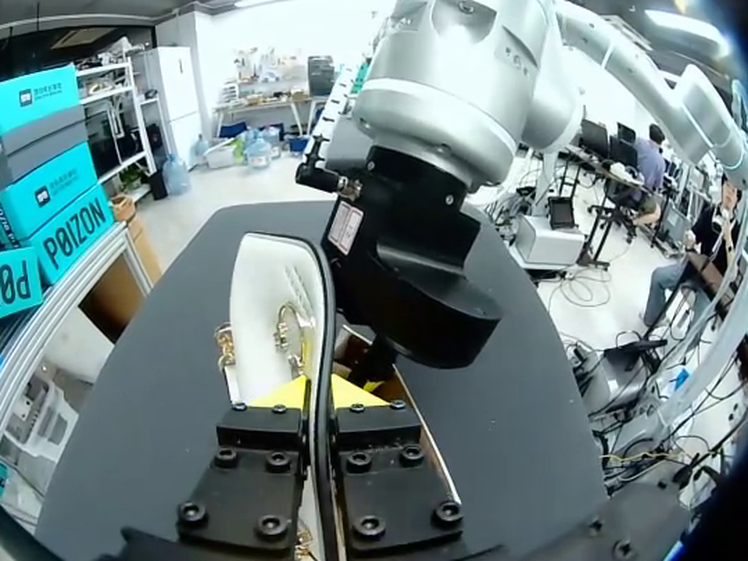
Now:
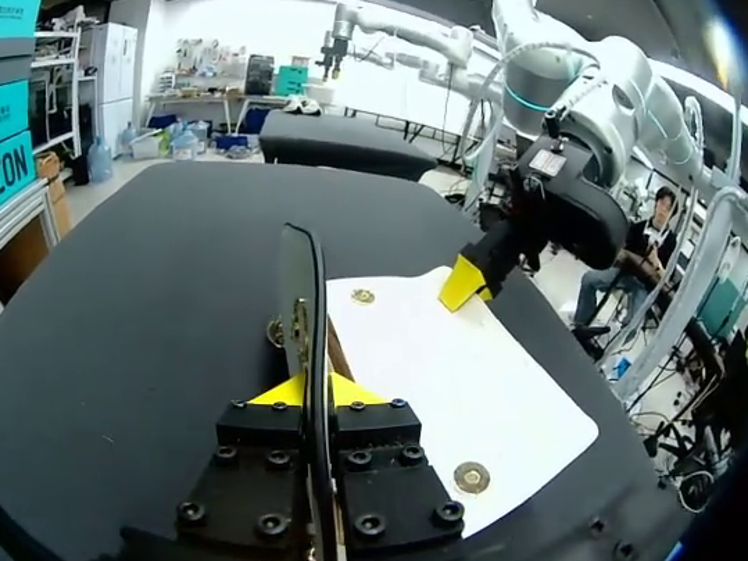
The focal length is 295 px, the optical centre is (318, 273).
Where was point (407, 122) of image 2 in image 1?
hidden
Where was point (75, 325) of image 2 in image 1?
[164, 376]
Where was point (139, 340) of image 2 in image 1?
[210, 390]
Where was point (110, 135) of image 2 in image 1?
[182, 149]
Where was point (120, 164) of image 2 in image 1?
[196, 174]
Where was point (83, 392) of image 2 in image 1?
[172, 424]
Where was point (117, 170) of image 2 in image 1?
[194, 180]
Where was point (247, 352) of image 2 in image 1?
hidden
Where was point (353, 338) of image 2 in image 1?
hidden
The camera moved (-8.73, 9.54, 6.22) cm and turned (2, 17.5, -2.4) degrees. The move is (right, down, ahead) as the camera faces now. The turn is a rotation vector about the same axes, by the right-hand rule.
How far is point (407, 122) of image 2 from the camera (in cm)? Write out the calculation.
Same point in image 1: hidden, so can't triangulate
Depth by eye ≈ 432.1 cm
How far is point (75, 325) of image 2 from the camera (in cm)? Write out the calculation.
Same point in image 1: (164, 376)
Lens distortion: too large to triangulate
Depth by eye ≈ 20.4 cm
